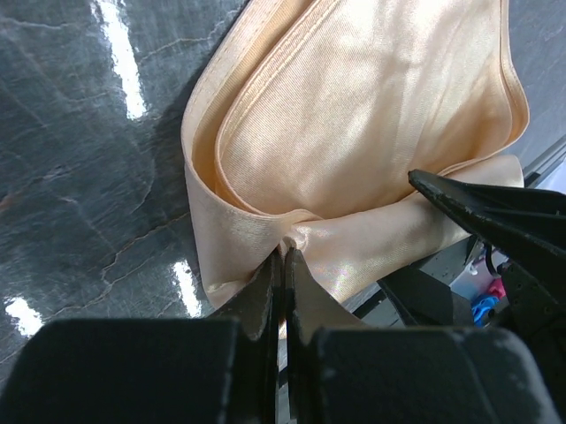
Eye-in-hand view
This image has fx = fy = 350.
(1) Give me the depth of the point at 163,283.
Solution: About 12.5 centimeters.
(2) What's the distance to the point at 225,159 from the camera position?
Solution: Close to 11.7 centimeters.
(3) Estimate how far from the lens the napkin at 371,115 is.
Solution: Roughly 16.0 centimeters.
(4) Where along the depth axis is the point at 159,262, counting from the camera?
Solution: The point at 159,262 sits about 11.9 centimeters away.
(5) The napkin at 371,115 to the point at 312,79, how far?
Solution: Close to 4.6 centimeters.
